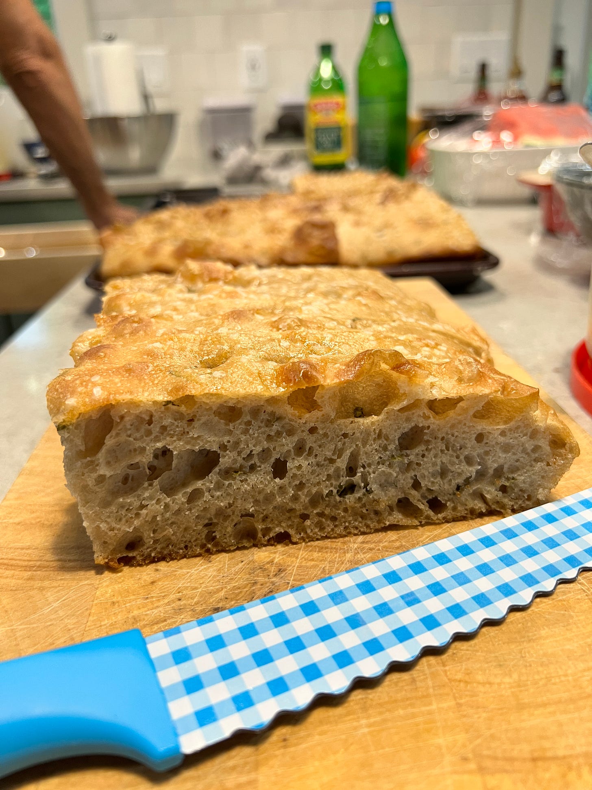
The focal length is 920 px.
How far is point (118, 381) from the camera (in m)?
1.075
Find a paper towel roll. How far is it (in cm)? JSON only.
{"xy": [113, 78], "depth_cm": 243.3}
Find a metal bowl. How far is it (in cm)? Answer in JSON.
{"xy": [132, 141], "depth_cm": 238.2}
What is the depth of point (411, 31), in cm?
274.1
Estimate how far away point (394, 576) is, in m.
1.044
